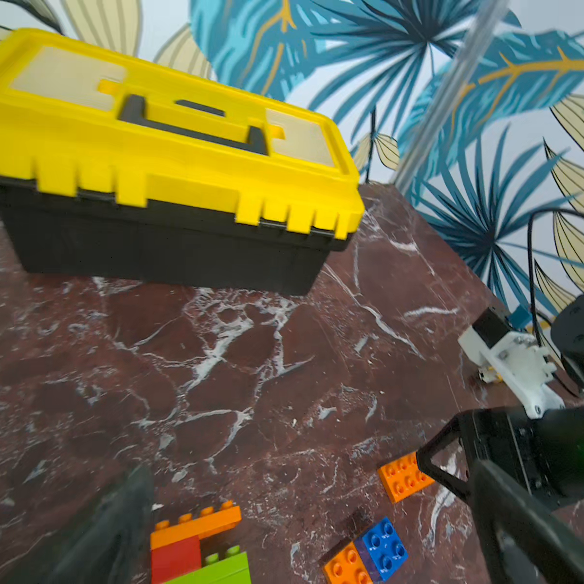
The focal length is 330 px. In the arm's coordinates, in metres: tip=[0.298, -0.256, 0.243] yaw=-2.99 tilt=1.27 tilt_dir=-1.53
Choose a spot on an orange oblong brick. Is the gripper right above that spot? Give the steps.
Orange oblong brick: at (214, 521)
Spot straight below the gripper: (206, 571)
Offset right in the image: about 0.000 m
Offset up in the image: about 0.027 m
Image right, in the arm's axes = (cos(yaw), sin(yaw)) = (cos(-2.99), sin(-2.99)) = (-0.989, -0.151)
Image up, in the arm's axes = (-sin(yaw), cos(yaw)) = (0.151, -0.989)
Move = offset right * image right + offset up * image up = 0.000 * (-0.989, -0.151) + 0.027 * (0.151, -0.989) = (0.004, -0.027) m
Goal = tip + move = (0.298, -0.256) + (0.004, -0.027) = (0.302, -0.283) m
Distance to move = sqrt(0.004^2 + (-0.027)^2) = 0.027 m
Lined up (within 0.02 m)? 0.027 >= 0.02, so no
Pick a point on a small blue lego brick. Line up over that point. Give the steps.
Small blue lego brick: at (379, 546)
Spot straight below the gripper: (206, 571)
Offset right in the image: about 0.139 m
Offset up in the image: about 0.020 m
Image right, in the arm's axes = (cos(yaw), sin(yaw)) = (cos(-2.99), sin(-2.99)) = (-0.989, -0.151)
Image up, in the arm's axes = (-sin(yaw), cos(yaw)) = (0.151, -0.989)
Move = offset right * image right + offset up * image up = 0.139 * (-0.989, -0.151) + 0.020 * (0.151, -0.989) = (-0.134, -0.041) m
Goal = tip + move = (0.298, -0.256) + (-0.134, -0.041) = (0.164, -0.297) m
Distance to move = sqrt((-0.134)^2 + (-0.041)^2) = 0.140 m
Already lined up (within 0.02 m)? 0.140 >= 0.02, so no
